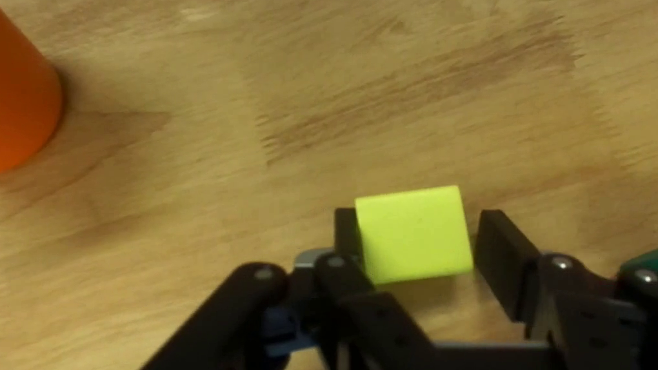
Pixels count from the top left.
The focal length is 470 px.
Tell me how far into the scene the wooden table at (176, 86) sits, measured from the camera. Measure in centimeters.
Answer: 20.1 centimeters
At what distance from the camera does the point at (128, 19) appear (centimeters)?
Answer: 21.1 centimeters
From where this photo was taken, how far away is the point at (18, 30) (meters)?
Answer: 0.174 meters
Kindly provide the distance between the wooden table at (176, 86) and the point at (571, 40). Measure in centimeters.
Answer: 16.5 centimeters
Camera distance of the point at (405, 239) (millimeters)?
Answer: 150 millimeters
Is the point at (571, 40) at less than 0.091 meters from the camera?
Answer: No
